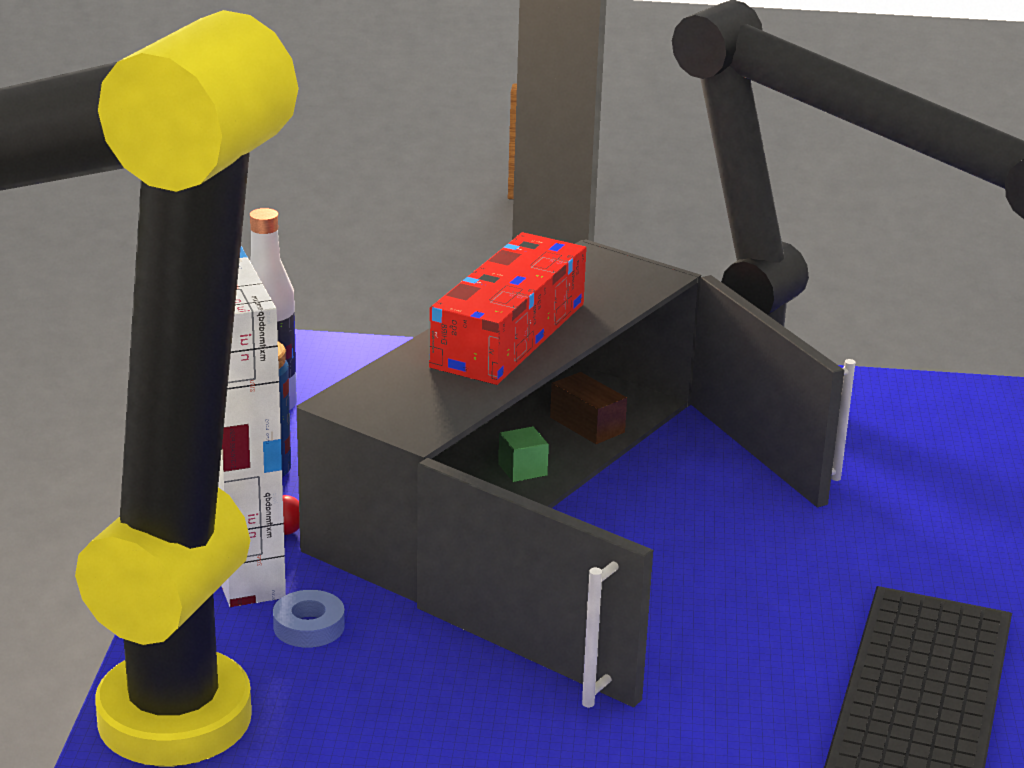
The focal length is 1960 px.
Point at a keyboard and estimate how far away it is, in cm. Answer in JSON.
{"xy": [921, 685], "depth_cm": 176.2}
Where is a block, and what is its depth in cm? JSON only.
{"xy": [588, 407], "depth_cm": 213.8}
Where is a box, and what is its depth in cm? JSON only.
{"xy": [506, 308], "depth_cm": 192.7}
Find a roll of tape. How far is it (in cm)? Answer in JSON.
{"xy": [308, 629], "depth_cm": 180.8}
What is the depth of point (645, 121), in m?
5.507
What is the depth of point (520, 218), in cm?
368.1
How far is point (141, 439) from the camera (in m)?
1.536
